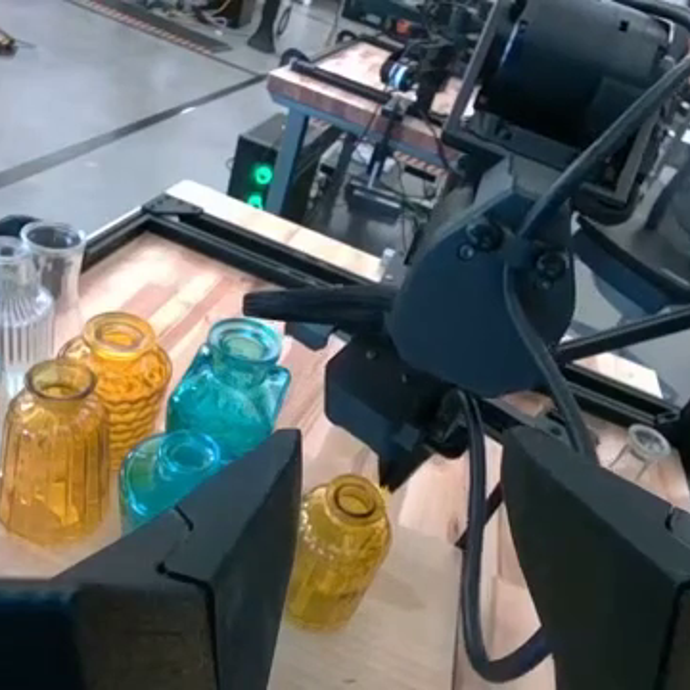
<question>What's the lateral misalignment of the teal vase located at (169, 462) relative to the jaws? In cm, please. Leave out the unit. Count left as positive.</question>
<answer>11.2</answer>
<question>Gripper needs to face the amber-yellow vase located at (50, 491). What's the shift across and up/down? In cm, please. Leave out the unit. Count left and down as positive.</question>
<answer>[18.5, 14.1]</answer>
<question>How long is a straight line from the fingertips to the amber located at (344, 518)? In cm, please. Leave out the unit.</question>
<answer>22.3</answer>
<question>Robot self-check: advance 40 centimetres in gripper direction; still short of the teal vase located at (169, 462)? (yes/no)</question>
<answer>no</answer>
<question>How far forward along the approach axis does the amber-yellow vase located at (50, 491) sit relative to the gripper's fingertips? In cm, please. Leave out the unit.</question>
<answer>20.8</answer>
